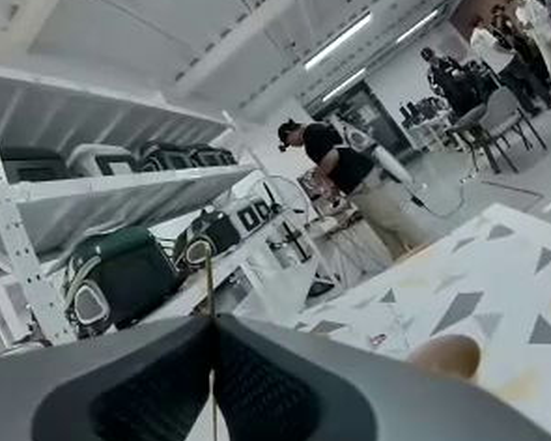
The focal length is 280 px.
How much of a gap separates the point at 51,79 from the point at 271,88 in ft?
14.70

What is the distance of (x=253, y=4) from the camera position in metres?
2.41

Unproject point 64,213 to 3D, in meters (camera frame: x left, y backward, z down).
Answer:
(0.650, -0.726, -0.002)

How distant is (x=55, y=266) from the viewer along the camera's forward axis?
0.71 m

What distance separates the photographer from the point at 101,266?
2.218 ft

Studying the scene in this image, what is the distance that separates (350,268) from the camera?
3214mm

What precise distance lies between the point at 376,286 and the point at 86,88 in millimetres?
1197

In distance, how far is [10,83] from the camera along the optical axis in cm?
55.6

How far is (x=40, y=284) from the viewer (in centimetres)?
44.5

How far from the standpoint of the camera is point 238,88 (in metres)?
4.07

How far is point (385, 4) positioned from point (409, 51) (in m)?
1.25

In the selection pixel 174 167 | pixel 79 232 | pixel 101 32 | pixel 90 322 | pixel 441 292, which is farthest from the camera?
pixel 101 32

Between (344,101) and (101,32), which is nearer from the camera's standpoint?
(101,32)

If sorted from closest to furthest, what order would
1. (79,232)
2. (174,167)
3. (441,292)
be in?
(441,292) → (79,232) → (174,167)

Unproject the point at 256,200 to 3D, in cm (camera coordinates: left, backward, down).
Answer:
(13.7, -211.1, -14.5)

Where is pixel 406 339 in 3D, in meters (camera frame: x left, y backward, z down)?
(-0.259, -0.537, 0.234)

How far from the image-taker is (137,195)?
41.18 inches

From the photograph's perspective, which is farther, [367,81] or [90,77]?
[367,81]

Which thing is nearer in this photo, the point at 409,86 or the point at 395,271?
the point at 395,271

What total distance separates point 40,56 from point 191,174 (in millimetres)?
1452

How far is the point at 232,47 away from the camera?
2.65m

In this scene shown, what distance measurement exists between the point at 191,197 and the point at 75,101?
0.97 m

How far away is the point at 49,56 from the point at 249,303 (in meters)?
2.25
